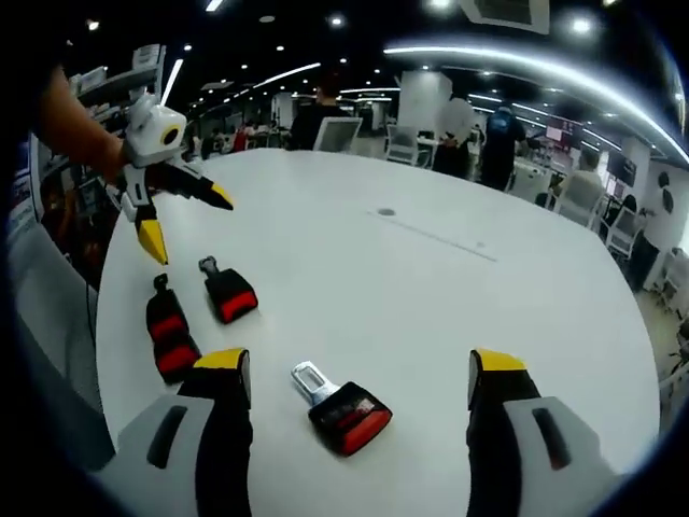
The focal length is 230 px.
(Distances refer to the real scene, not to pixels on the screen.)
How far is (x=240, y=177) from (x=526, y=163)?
2976mm

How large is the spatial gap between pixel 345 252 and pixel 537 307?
0.308 metres

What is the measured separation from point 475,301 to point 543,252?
0.287 m

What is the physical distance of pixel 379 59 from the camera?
3.999m

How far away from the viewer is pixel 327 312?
0.246m

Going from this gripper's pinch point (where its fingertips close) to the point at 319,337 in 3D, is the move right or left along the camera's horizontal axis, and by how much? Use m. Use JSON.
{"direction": "left", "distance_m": 0.037}

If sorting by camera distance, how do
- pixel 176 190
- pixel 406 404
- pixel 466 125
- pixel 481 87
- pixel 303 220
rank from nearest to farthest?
1. pixel 406 404
2. pixel 176 190
3. pixel 303 220
4. pixel 466 125
5. pixel 481 87

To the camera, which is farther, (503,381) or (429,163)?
(429,163)

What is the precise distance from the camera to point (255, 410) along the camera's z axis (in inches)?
5.67

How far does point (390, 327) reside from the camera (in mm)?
229

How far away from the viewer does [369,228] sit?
1.389ft

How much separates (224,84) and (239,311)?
708.6 cm

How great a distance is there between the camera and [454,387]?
16.5 centimetres

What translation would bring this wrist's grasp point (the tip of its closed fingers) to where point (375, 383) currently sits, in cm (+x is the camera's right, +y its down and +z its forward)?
(1.6, 5.0, 4.9)

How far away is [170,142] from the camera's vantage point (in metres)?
0.197

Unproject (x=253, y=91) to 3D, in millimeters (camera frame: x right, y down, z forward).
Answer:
(-2697, -4515, 4634)

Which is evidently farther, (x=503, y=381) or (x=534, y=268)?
(x=534, y=268)

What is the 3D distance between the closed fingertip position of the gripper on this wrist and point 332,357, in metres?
0.083

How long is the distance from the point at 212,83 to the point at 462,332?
7.256 metres

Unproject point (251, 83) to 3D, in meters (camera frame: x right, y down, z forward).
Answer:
(-2.753, -4.717, 4.482)

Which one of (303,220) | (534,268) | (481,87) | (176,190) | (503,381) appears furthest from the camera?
(481,87)

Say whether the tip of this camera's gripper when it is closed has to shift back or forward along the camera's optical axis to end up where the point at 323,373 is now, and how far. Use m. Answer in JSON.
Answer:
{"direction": "forward", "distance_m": 0.057}

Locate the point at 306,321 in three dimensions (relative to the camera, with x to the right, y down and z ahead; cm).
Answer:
(-4.9, 7.1, 23.5)

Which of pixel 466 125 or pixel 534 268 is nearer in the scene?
pixel 534 268

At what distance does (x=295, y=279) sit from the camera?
0.967 ft

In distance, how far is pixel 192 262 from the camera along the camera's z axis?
0.322 m

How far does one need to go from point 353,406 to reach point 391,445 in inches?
1.89
